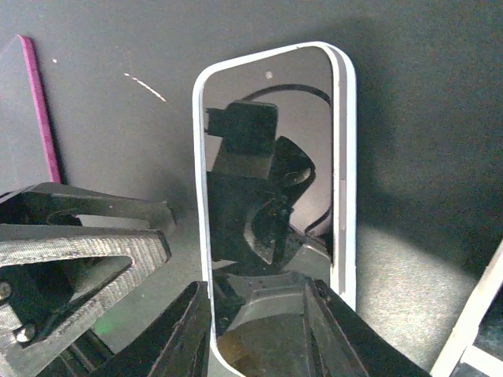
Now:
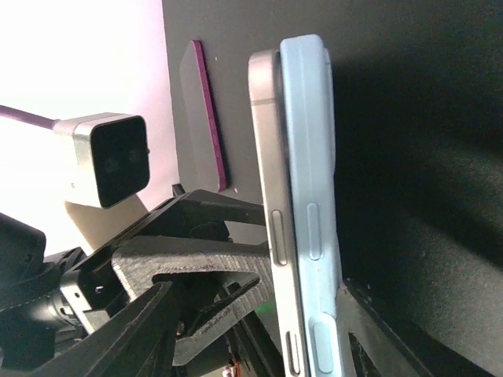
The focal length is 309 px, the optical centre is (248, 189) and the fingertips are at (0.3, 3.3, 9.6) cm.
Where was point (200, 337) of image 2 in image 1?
[57, 338]
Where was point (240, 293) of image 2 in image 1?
[109, 281]
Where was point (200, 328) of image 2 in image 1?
[58, 328]
